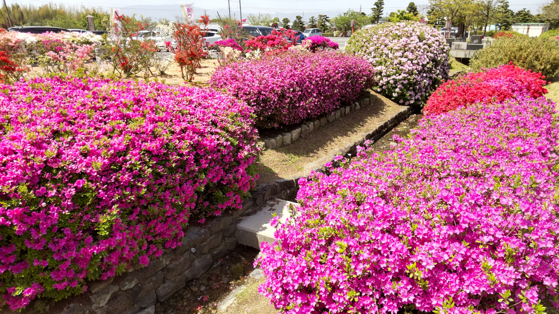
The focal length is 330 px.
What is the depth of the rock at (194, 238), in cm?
369.3
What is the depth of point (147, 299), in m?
3.305
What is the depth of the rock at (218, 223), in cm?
393.9
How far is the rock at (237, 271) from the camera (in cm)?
385.0
